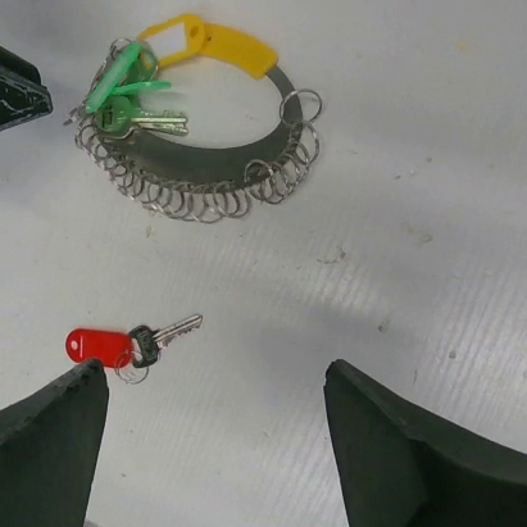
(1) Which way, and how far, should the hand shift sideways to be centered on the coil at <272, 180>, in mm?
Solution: Right by 29 mm.
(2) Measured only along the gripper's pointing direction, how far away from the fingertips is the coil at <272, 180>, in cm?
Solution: About 14.9 cm.
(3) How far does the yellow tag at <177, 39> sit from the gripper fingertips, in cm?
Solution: About 22.0 cm.
